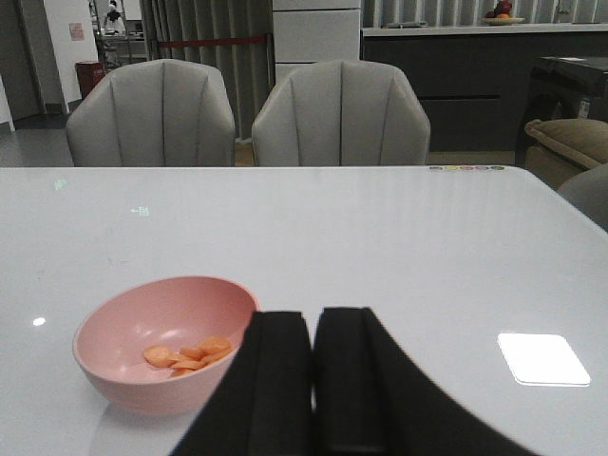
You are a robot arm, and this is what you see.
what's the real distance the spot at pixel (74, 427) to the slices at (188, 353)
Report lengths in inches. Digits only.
3.6
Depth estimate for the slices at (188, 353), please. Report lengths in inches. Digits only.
14.6
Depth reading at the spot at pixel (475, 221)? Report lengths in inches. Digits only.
25.5
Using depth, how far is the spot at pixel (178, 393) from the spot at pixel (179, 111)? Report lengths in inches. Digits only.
44.8
